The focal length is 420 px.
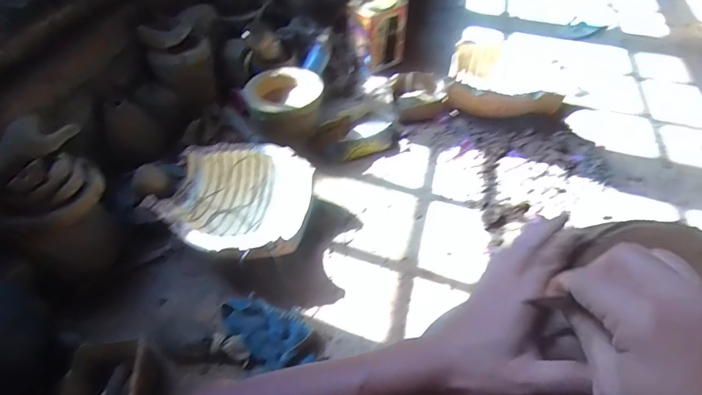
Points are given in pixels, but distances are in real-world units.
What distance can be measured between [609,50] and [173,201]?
64.02 inches

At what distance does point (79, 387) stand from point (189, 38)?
94.7 cm

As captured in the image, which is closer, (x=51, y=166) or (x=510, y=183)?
(x=51, y=166)

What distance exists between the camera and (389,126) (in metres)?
1.29

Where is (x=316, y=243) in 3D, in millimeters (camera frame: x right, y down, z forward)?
(-86, 113, 1044)

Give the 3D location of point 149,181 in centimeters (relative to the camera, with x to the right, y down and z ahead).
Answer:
(-52.9, -4.1, 110.5)

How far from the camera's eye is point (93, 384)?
0.79 metres

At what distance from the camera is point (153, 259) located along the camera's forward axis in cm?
101.1

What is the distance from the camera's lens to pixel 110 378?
811 millimetres

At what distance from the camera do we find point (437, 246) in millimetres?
1052

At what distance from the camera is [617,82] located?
1.48 meters

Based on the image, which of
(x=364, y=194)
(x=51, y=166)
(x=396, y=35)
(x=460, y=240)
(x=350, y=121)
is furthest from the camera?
(x=396, y=35)

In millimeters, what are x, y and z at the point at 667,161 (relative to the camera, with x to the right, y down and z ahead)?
(912, -102, 1211)

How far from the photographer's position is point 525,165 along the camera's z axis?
1163 mm

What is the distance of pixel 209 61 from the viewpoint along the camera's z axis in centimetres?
127.7

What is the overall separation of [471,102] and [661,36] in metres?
1.01

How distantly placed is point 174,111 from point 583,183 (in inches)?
45.91

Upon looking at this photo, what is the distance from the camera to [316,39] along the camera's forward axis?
1436 mm

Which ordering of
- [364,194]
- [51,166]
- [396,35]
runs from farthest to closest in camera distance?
1. [396,35]
2. [364,194]
3. [51,166]

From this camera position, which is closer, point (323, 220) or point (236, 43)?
point (323, 220)

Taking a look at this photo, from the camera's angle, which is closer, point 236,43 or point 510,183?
point 510,183

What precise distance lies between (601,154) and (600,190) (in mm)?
140

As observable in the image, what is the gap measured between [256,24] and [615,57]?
1.31 metres
